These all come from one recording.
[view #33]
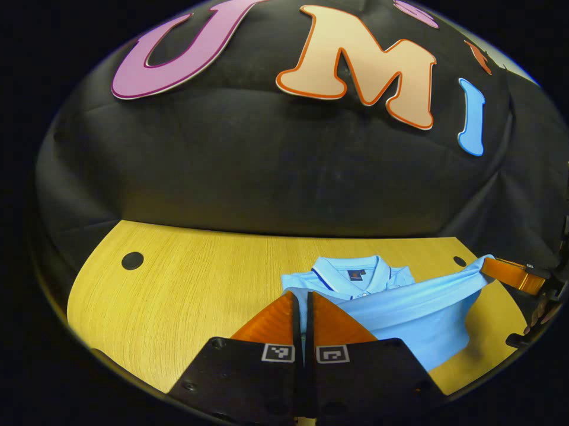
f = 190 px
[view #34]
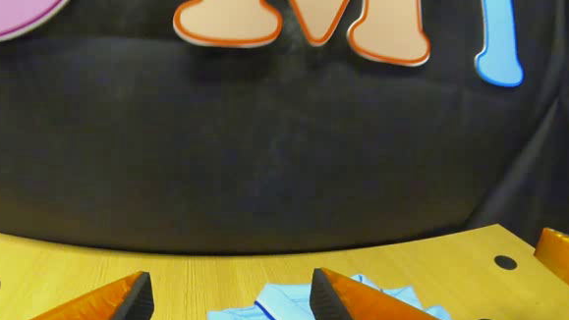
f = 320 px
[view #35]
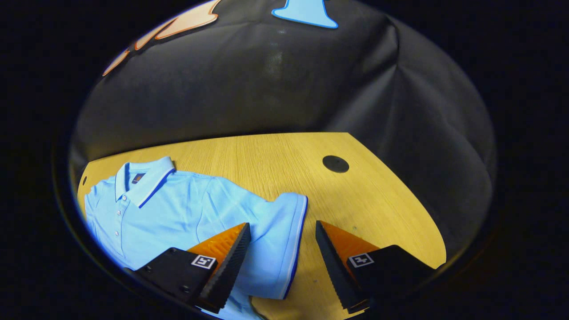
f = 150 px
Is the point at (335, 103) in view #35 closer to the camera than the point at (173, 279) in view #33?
No.

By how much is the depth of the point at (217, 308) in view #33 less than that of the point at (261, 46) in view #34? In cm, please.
7.9 centimeters.

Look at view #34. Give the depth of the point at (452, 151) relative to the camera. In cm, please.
Roughly 44.4 centimeters.

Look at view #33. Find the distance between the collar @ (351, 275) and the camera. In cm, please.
Roughly 30.6 centimeters.

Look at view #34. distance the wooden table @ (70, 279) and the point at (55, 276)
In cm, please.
Roughly 2.2 centimeters.

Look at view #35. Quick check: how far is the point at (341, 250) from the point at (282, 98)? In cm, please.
Roughly 31.6 centimeters.

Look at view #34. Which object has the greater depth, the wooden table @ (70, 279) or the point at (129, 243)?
The point at (129, 243).

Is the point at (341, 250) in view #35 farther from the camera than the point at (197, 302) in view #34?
No.

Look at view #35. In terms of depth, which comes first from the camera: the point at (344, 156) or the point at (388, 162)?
The point at (344, 156).

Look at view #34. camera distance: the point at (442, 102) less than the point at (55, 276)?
No.

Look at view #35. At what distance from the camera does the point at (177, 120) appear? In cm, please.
Roughly 22.8 centimeters.

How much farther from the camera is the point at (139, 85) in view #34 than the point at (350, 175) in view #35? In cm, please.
6.8 centimeters.

